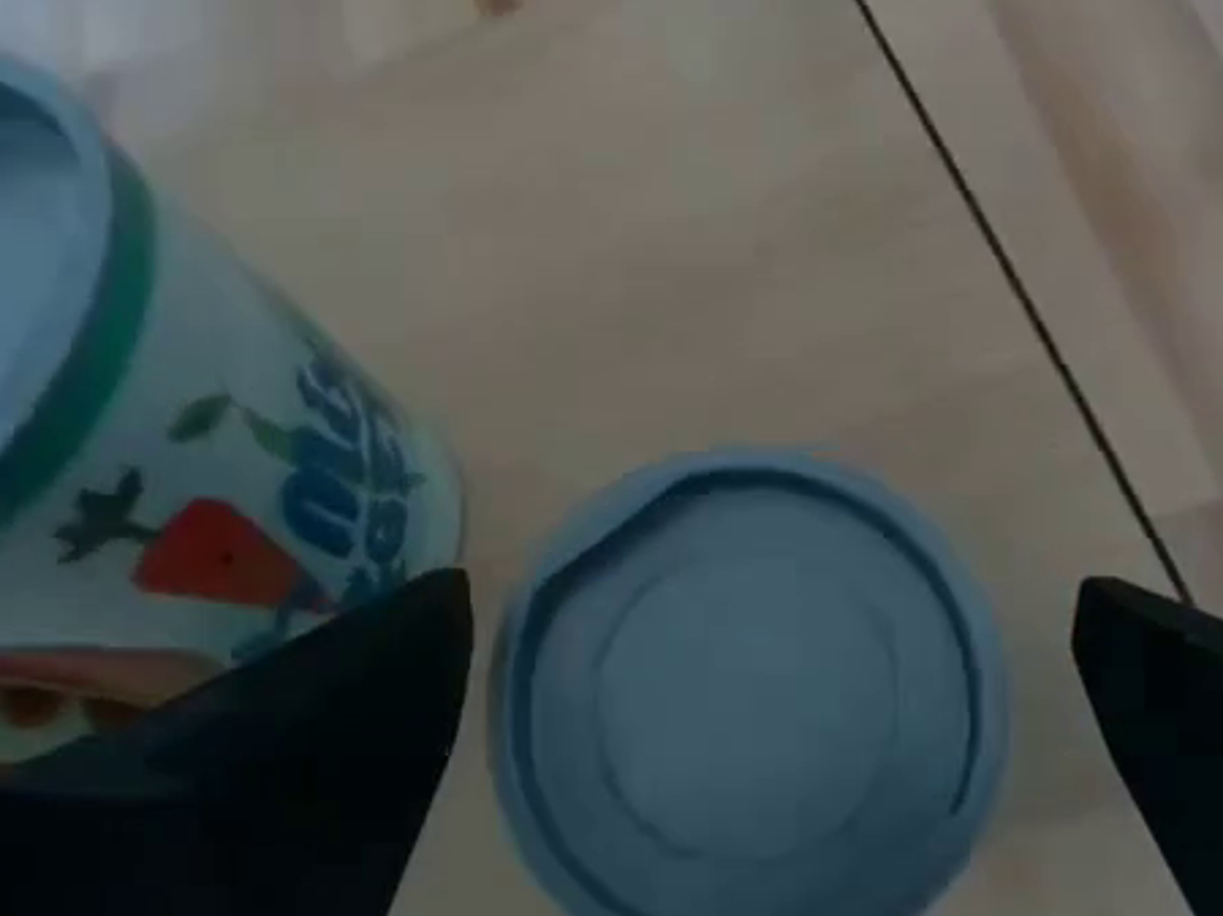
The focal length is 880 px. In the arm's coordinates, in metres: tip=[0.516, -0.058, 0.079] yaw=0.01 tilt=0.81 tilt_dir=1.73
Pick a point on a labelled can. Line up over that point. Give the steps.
Labelled can: pixel (145, 479)
Going straight down, the gripper lands at: (800, 634)
Error right in the picture ≈ -0.061 m
Error up in the picture ≈ 0.007 m
Picture right, in the arm's axes = (cos(yaw), sin(yaw)) = (cos(0.01), sin(0.01)) = (1.000, 0.010)
Picture up, in the arm's axes = (-sin(yaw), cos(yaw)) = (-0.010, 1.000)
Move = error right * picture right + error up * picture up = -0.061 * (1.000, 0.010) + 0.007 * (-0.010, 1.000) = (-0.061, 0.006) m
Goal = tip + move = (0.516, -0.058) + (-0.061, 0.006) = (0.455, -0.052) m
Length of the move = sqrt((-0.061)^2 + 0.006^2) = 0.061 m
Lined up before the move (within 0.02 m)? 0.061 >= 0.02, so no
